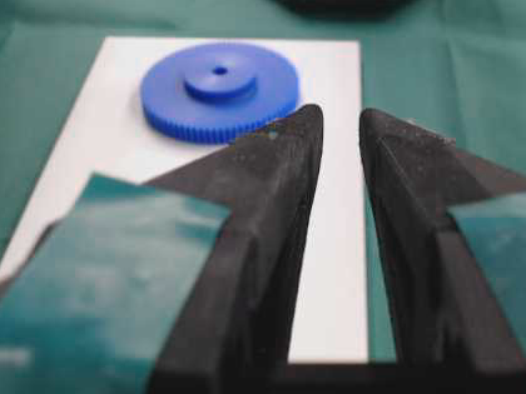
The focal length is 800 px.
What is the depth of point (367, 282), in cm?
44.5
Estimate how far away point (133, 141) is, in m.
0.543
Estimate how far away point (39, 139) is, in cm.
54.4
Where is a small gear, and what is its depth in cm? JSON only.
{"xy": [212, 91], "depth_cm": 55.6}
